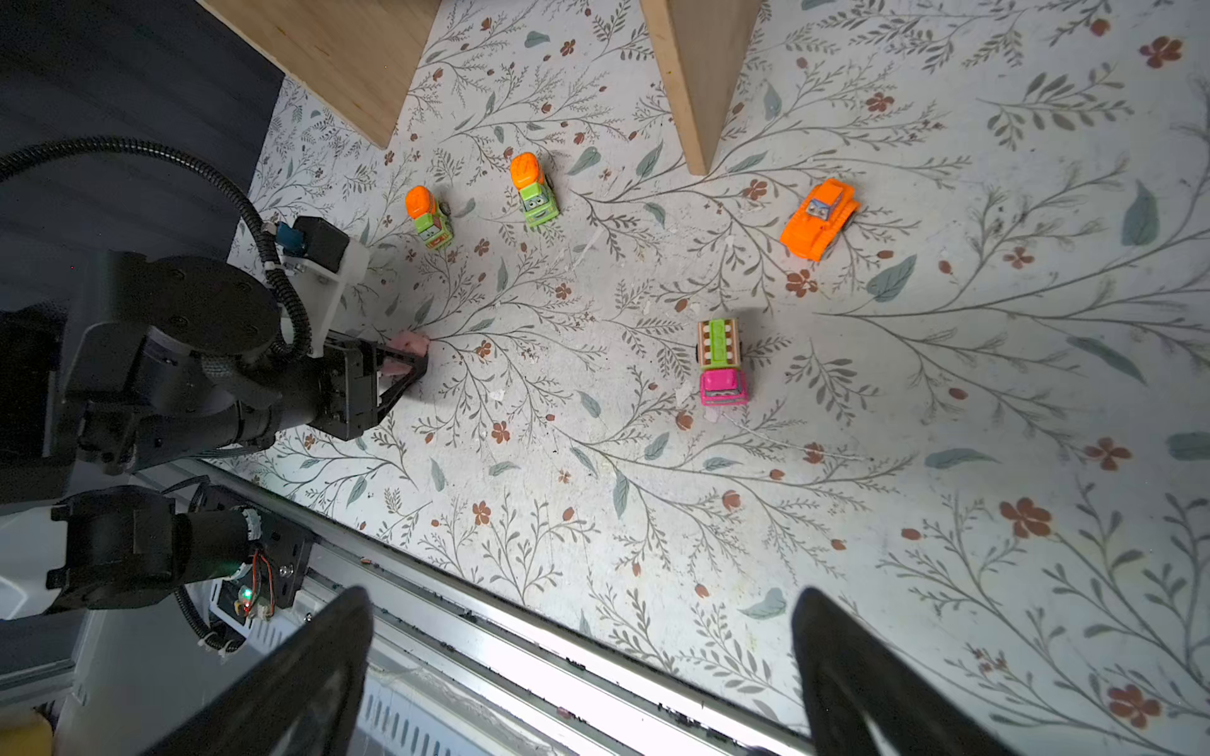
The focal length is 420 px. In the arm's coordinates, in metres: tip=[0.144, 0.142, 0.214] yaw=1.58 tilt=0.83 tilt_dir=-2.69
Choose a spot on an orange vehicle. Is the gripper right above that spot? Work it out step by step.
Orange vehicle: pixel (829, 206)
Going straight down, the gripper lands at: (712, 529)
Gap right in the picture ≈ 0.089 m
Gap up in the picture ≈ 0.177 m
Picture right, in the arm's axes = (cos(yaw), sin(yaw)) = (cos(1.58), sin(1.58)) = (-0.009, 1.000)
Picture up, in the arm's axes = (-sin(yaw), cos(yaw)) = (-1.000, -0.009)
Move = gap right × picture right + gap up × picture up = 0.089 × (-0.009, 1.000) + 0.177 × (-1.000, -0.009) = (-0.178, 0.087) m
Target = tip + move = (0.144, 0.142) + (-0.178, 0.087) = (-0.034, 0.229) m
Distance to move = √((-0.178)² + 0.087²) = 0.198 m
Lined up (within 0.02 m)? 0.198 ≥ 0.02, so no
